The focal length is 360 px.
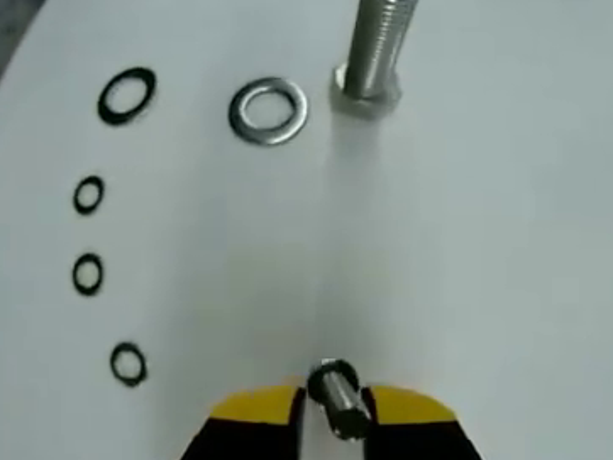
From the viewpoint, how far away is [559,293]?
13.7 cm

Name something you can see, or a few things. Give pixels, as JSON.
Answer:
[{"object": "small bolt", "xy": [332, 389]}]

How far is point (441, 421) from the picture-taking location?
0.076 metres

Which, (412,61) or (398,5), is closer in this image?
(398,5)

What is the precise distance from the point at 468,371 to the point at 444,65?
0.151m

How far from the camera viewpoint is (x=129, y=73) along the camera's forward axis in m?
0.162

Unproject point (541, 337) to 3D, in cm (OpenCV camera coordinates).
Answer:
(10.6, 4.9, 13.2)

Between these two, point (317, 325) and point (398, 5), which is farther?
point (317, 325)

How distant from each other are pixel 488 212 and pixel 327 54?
109 mm

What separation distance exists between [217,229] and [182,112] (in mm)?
61

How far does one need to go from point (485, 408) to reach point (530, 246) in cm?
7.6

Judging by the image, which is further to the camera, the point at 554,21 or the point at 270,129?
the point at 554,21

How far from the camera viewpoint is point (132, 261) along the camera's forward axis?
0.456 feet

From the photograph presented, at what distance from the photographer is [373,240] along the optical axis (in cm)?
14.2

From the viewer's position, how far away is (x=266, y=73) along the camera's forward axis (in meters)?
0.161

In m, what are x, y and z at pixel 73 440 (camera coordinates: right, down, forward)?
(-0.109, 0.097, 0.118)

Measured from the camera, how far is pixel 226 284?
0.451ft

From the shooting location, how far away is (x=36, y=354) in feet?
0.418
